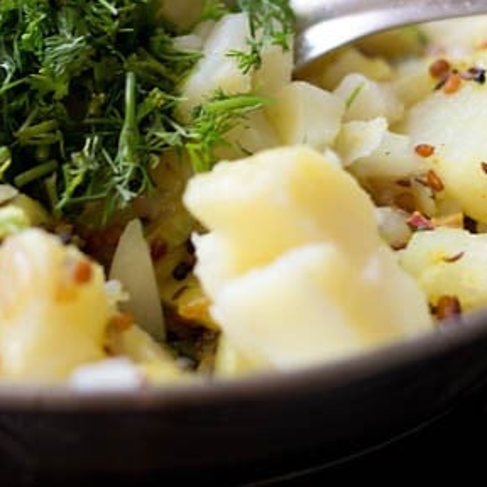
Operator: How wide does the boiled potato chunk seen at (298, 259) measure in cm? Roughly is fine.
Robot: 4
